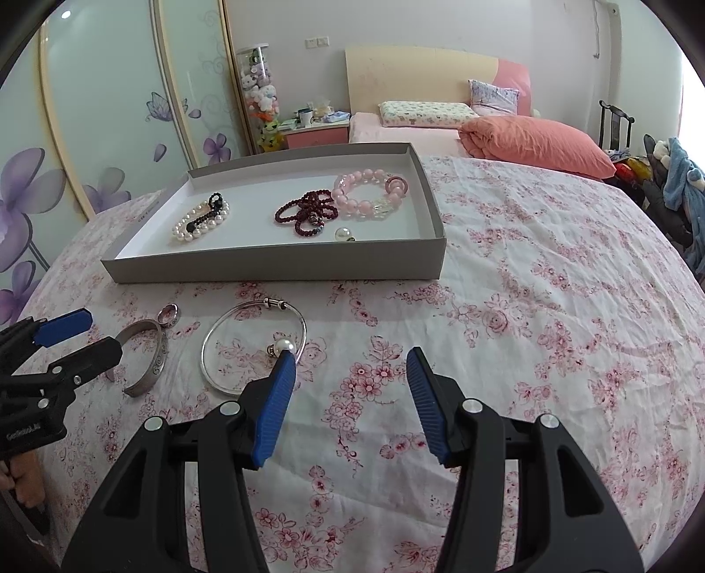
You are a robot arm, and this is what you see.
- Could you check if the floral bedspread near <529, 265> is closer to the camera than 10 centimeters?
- no
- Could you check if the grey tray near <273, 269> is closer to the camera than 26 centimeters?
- yes
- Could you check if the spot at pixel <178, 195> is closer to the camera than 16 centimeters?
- no
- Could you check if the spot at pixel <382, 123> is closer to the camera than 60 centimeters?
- no
